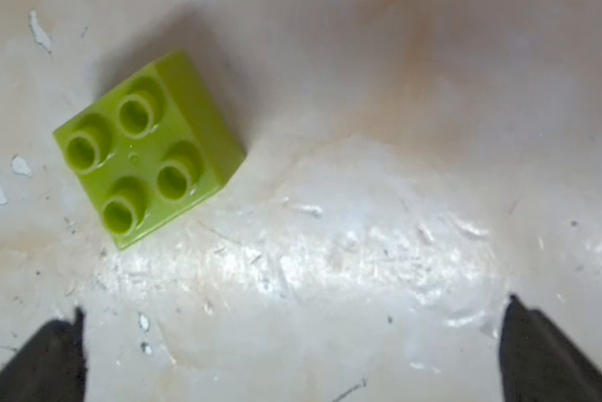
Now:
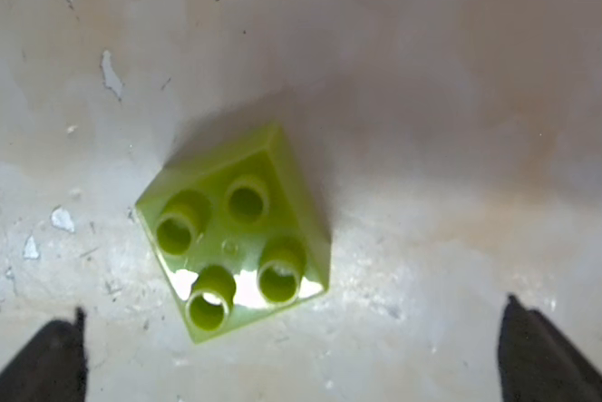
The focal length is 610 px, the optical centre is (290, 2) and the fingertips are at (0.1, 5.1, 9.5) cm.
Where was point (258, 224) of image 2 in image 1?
[152, 134]
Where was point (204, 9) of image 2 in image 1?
out of view
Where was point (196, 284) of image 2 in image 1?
[109, 194]
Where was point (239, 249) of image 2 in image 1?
[143, 159]
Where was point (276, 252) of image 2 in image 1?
[171, 157]
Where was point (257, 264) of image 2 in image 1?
[157, 169]
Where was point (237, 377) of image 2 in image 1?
[187, 289]
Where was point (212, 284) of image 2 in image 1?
[122, 192]
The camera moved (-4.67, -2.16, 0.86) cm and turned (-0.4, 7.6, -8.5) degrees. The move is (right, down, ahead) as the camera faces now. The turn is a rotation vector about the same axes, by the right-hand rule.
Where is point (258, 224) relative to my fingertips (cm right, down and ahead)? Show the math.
Same point in image 1: (152, 134)
Lens distortion: small
With the camera's turn undone = (152, 134) rotated by (0.4, -7.6, 8.5) degrees = (46, 106)
Parallax in x = 46 - 258 = -212 px
Pixels from centre = 46 - 290 = -244 px
Depth = (focal length × move right - pixels from centre × move ahead) / parallax = (610 × (-4.67) - (-244) × 0.86) / (-212) = (-2848.7 - (-209.84)) / (-212) = -2638.86 / (-212) = 12.4 cm
Right of the camera ≈ -0.6 cm
Down from the camera ≈ 4.3 cm
Offset = (right, down, depth) - fingertips = (-0.6, 4.3, 12.4) - (0.1, 5.1, 9.5) = (-0.7, -0.8, 2.9) cm
Would closing now pinch that exact spot? no
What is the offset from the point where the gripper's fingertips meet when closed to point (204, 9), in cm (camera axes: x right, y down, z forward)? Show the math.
Same point in image 1: out of view, so can't triangulate
Depth by eye ≈ 14.3 cm
Right of the camera = (x - centre x) × depth / focal length = (204 - 290) × 14.3 / 610 = -2.0 cm
Down from the camera = (y - centre y) × depth / focal length = (9 - 2) × 14.3 / 610 = 0.2 cm
Offset = (right, down, depth) - fingertips = (-2.0, 0.2, 14.3) - (0.1, 5.1, 9.5) = (-2.1, -4.9, 4.8) cm
Would closing now pinch that exact spot? no
